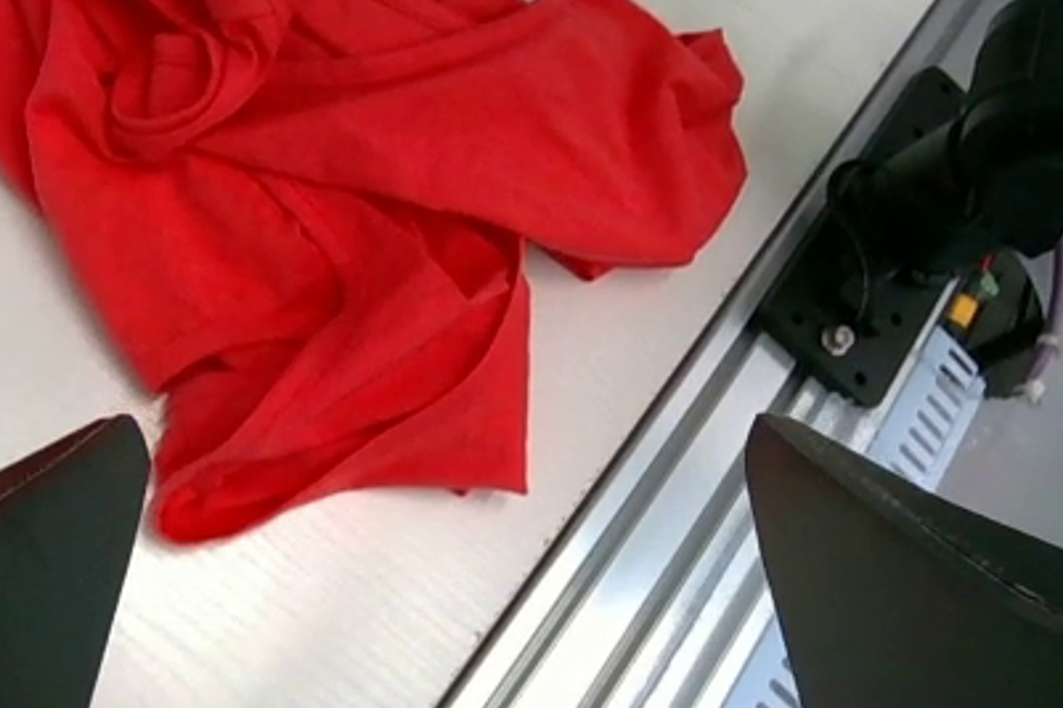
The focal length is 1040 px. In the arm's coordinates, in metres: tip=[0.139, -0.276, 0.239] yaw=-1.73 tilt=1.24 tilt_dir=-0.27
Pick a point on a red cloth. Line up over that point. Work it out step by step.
Red cloth: pixel (292, 136)
Spot straight below the gripper: (231, 580)
Offset right in the picture ≈ 0.005 m
Offset up in the picture ≈ 0.149 m
Picture right, in the arm's axes = (cos(yaw), sin(yaw)) = (cos(-1.73), sin(-1.73)) = (-0.159, -0.987)
Picture up, in the arm's axes = (-sin(yaw), cos(yaw)) = (0.987, -0.159)
Move = offset right × picture right + offset up × picture up = 0.005 × (-0.159, -0.987) + 0.149 × (0.987, -0.159) = (0.146, -0.029) m
Goal = tip + move = (0.139, -0.276) + (0.146, -0.029) = (0.285, -0.305) m
Distance to move = √(0.146² + (-0.029)²) = 0.149 m
Lined up before moving (within 0.02 m)? 0.149 ≥ 0.02, so no
